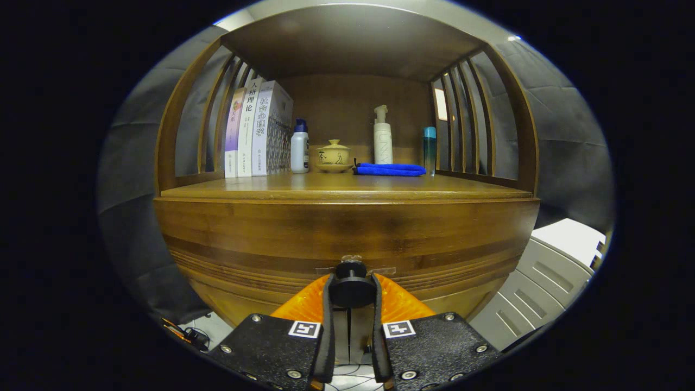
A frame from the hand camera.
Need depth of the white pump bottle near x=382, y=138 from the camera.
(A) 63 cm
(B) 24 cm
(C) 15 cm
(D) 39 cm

D

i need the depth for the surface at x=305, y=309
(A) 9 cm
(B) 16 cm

A

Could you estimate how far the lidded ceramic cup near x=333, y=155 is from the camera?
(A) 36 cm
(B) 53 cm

A

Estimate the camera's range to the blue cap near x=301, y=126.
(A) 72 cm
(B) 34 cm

B

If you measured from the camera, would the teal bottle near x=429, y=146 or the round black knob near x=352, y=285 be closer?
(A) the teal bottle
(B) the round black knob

B

